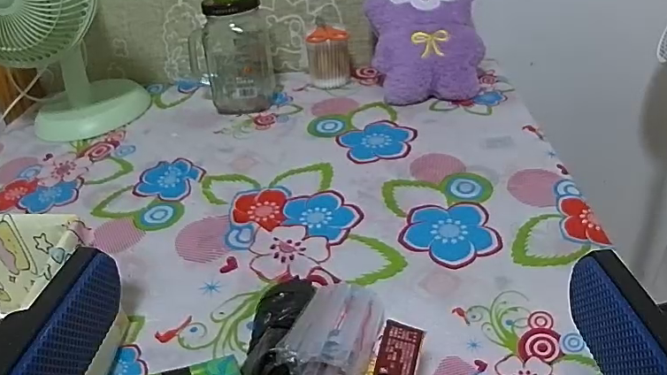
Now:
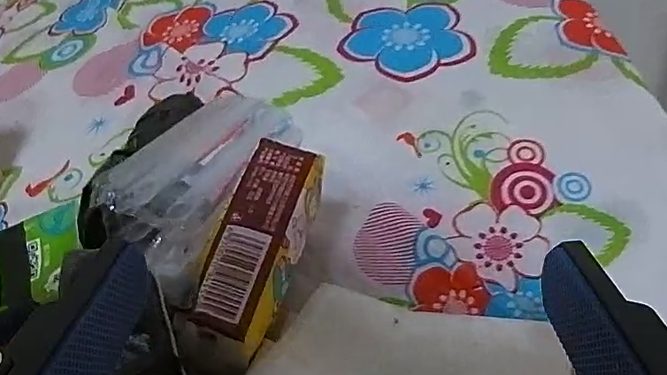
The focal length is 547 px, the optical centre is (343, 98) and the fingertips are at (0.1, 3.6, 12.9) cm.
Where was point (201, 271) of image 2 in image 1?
out of view
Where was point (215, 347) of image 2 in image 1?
out of view
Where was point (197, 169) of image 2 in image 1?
[334, 334]
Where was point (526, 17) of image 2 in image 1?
[538, 215]
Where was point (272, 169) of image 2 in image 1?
[399, 340]
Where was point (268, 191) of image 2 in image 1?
[400, 354]
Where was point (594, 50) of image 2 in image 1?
[588, 242]
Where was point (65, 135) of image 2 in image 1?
[180, 293]
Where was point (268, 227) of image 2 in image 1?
out of view
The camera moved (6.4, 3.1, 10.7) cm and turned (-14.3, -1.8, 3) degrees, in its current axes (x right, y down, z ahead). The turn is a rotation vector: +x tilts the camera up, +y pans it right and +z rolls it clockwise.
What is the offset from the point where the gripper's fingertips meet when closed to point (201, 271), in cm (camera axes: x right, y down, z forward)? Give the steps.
In image 1: out of view, so can't triangulate
Estimated depth ~ 14.6 cm
Right of the camera ~ -4.0 cm
Down from the camera ~ 4.9 cm
From the fingertips = (right, down, depth) - fingertips = (-4.0, 4.9, 14.6) - (0.1, 3.6, 12.9) = (-4.1, 1.3, 1.7) cm
Would closing now pinch that exact spot? maybe
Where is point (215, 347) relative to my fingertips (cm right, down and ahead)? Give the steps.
In image 1: out of view, so can't triangulate
Estimated depth ~ 13.6 cm
Right of the camera ~ -3.5 cm
Down from the camera ~ 6.8 cm
From the fingertips = (right, down, depth) - fingertips = (-3.5, 6.8, 13.6) - (0.1, 3.6, 12.9) = (-3.6, 3.2, 0.7) cm
Would closing now pinch that exact spot? no
